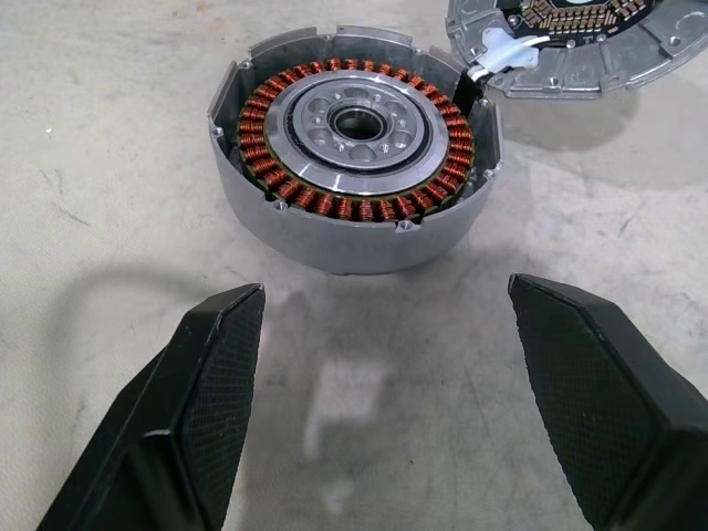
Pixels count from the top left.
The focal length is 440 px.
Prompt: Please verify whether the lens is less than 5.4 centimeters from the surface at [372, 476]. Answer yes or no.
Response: No

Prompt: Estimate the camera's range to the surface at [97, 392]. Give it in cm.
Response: The depth is 9.4 centimeters.

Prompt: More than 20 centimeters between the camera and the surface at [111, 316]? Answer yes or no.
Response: No

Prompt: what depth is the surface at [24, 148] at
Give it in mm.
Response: About 128 millimeters from the camera.

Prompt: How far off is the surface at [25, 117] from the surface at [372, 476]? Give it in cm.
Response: About 14.7 centimeters, straight-line.

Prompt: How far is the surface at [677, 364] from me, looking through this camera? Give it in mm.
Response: Roughly 107 millimeters.

